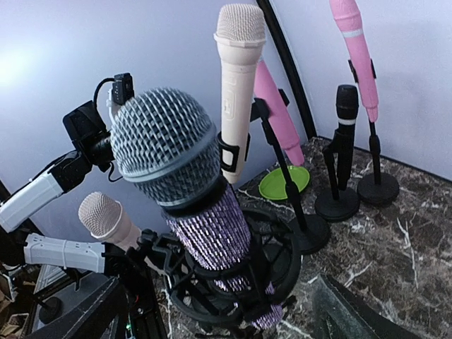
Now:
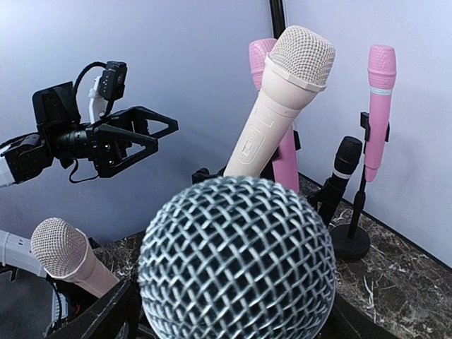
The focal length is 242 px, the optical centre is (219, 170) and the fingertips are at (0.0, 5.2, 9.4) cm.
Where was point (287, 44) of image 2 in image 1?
[223, 20]
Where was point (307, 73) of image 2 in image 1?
[242, 35]
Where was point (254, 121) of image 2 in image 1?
[224, 84]
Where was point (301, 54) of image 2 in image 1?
[234, 24]
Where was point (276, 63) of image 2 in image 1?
[220, 36]
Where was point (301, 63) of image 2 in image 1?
[235, 30]
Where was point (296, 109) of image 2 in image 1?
[249, 64]
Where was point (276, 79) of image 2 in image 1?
[224, 48]
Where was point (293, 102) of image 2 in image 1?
[242, 60]
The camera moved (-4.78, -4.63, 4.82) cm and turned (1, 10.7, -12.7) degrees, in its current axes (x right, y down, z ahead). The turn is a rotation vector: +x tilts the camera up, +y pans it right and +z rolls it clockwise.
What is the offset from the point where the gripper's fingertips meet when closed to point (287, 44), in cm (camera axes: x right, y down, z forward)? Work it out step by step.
Same point in image 1: (223, 20)
Lens distortion: noticeable, but triangulation still works here
With the camera's turn undone = (223, 20) rotated by (-1, -10.7, 12.7) degrees = (210, 25)
Parallax in x = 210 - 287 = -77 px
Pixels from centre = 210 - 219 = -9 px
Depth = (focal length * move right - pixels from centre * move ahead) / parallax = (242 * (-4.78) - (-9) * 4.82) / (-77) = (-1156.76 - (-43.38)) / (-77) = -1113.38 / (-77) = 14.5 cm
Right of the camera ≈ 4.6 cm
Down from the camera ≈ -8.6 cm
From the fingertips = (right, down, depth) - fingertips = (4.6, -8.6, 14.5) - (0.0, 5.2, 9.4) = (4.6, -13.8, 5.1) cm
Between the fingers? no
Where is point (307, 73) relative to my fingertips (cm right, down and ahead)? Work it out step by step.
Same point in image 1: (242, 35)
Lens distortion: noticeable, but triangulation still works here
With the camera's turn undone = (242, 35) rotated by (-1, -10.7, 12.7) degrees = (225, 45)
Parallax in x = 225 - 307 = -82 px
Pixels from centre = 225 - 219 = 6 px
Depth = (focal length * move right - pixels from centre * move ahead) / parallax = (242 * (-4.78) - 6 * 4.82) / (-82) = (-1156.76 - 28.92) / (-82) = -1185.68 / (-82) = 14.5 cm
Right of the camera ≈ 5.9 cm
Down from the camera ≈ -6.4 cm
From the fingertips = (right, down, depth) - fingertips = (5.9, -6.4, 14.5) - (0.0, 5.2, 9.4) = (5.9, -11.6, 5.1) cm
Between the fingers? no
